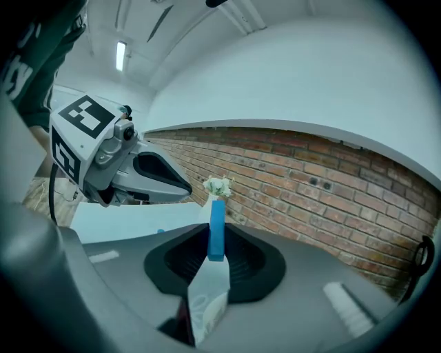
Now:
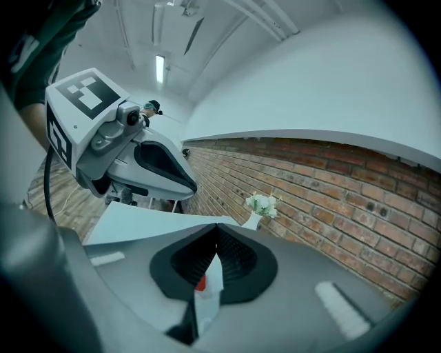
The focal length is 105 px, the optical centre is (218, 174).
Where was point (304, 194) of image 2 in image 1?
[253, 174]
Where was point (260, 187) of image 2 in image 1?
[217, 172]
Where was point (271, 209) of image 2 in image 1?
[225, 189]
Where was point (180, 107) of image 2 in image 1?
[140, 96]
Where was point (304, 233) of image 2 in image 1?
[257, 207]
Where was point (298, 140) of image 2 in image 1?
[248, 128]
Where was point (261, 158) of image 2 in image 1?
[217, 145]
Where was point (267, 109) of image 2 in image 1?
[222, 100]
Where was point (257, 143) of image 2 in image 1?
[213, 132]
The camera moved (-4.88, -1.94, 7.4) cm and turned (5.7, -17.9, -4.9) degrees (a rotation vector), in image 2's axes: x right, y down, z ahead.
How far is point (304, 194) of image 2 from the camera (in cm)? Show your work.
In image 1: (253, 174)
Lens distortion: too large to triangulate
Estimated depth ≈ 44.1 cm
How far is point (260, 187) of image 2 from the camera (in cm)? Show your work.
In image 1: (217, 172)
Lens distortion: small
Without the rotation = (217, 172) rotated by (-5.7, 17.9, 4.9) degrees = (251, 184)
Disparity in x = 251 - 260 = -9 px, too small to triangulate
Estimated depth ≈ 67.6 cm
